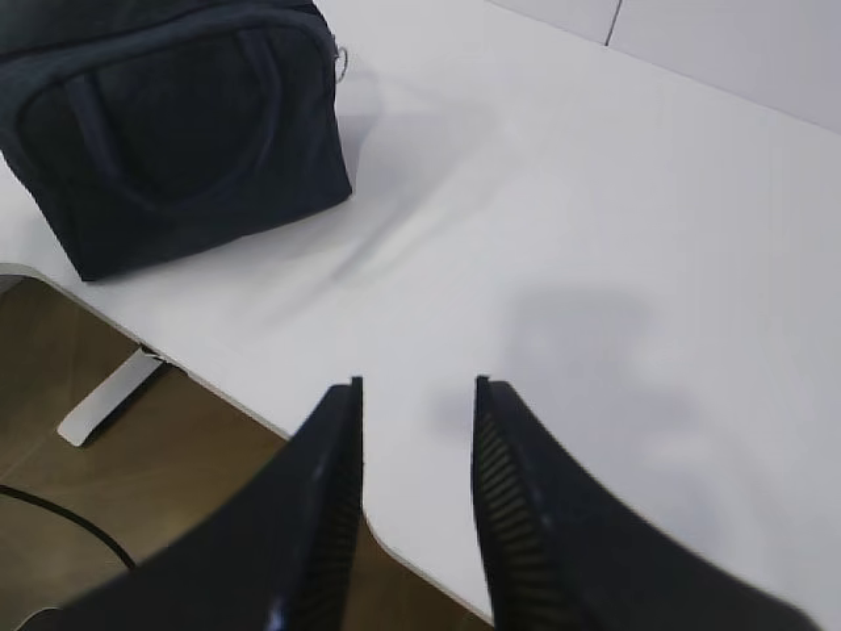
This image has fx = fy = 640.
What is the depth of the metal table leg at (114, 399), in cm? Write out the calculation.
Physical span: about 6.8 cm
Opposite edges: (100, 384), (123, 409)
Span in pixels = sqrt((123 - 100)^2 + (409 - 384)^2) = 34 px
Depth = focal length * physical span / span in pixels = 640 * 6.8 / 34 = 128.0 cm
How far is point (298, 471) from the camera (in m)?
0.087
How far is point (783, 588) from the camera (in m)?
0.401
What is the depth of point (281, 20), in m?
0.429
